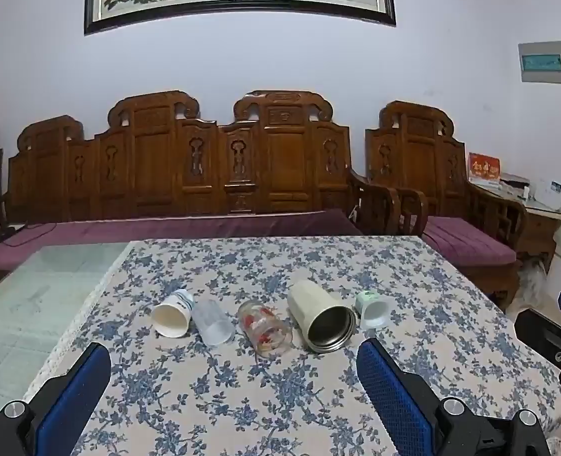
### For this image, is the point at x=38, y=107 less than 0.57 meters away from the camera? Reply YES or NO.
NO

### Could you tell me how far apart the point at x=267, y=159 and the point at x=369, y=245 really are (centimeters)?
Approximately 83.4 centimeters

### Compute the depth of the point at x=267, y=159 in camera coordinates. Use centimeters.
Approximately 158.2 centimeters

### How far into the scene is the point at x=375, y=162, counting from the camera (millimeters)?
Approximately 1648 millimeters

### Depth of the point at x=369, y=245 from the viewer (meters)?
Approximately 0.942 meters

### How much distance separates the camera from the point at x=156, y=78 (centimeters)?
Approximately 145.6 centimeters

